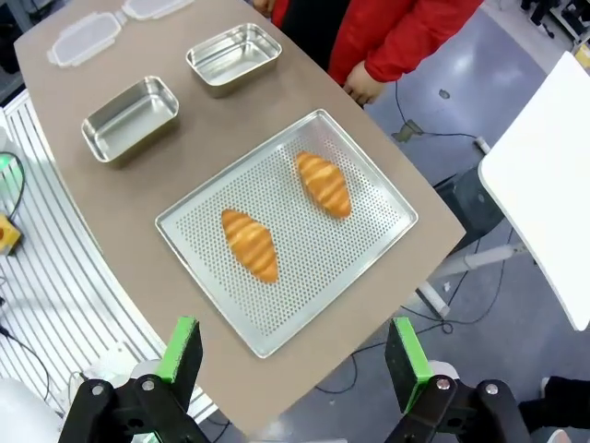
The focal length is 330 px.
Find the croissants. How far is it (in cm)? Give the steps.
Location: (323, 183)
Endpoints: (311, 154), (342, 216)
Size in the image = √((342 − 311)² + (216 − 154)²) = 69 px
Real size ≈ 12.7 cm
Distance = focal length × real size ÷ size in the image = 330 × 12.7 ÷ 69 = 60.7 cm
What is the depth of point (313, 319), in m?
0.566
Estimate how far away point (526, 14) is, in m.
2.514
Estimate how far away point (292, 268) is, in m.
0.582
